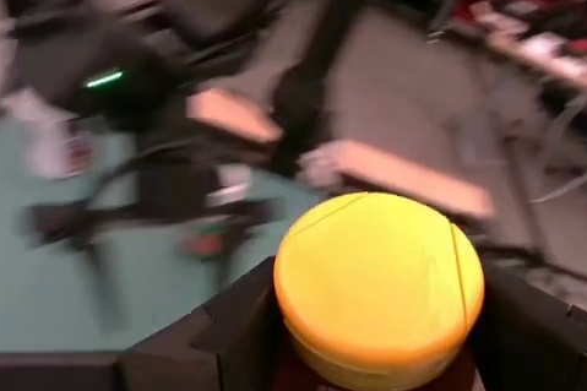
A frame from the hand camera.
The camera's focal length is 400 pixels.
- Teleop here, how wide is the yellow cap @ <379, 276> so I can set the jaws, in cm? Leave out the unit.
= 4.4
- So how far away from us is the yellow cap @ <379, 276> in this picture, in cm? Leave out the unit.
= 8.4
